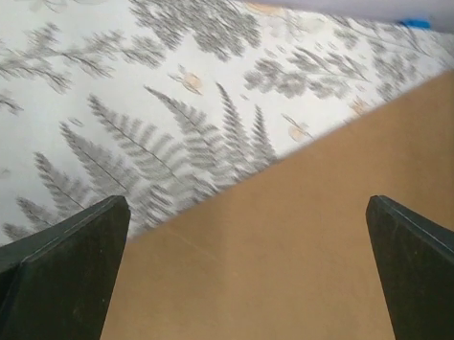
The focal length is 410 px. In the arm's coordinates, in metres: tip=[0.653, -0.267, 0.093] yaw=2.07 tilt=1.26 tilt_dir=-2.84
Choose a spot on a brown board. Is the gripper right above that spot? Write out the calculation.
Brown board: pixel (246, 294)
Going straight down, the gripper lands at: (177, 224)
Offset right in the image ≈ 0.042 m
Offset up in the image ≈ -0.033 m
Image right, in the arm's axes = (cos(yaw), sin(yaw)) = (cos(2.07), sin(2.07)) = (-0.479, 0.878)
Image up, in the arm's axes = (-sin(yaw), cos(yaw)) = (-0.878, -0.479)
Move = offset right * image right + offset up * image up = 0.042 * (-0.479, 0.878) + (-0.033) * (-0.878, -0.479) = (0.009, 0.053) m
Target = tip + move = (0.653, -0.267) + (0.009, 0.053) = (0.662, -0.214) m
Length of the move = sqrt(0.009^2 + 0.053^2) = 0.054 m
Lined up (within 0.02 m)? 0.054 >= 0.02, so no
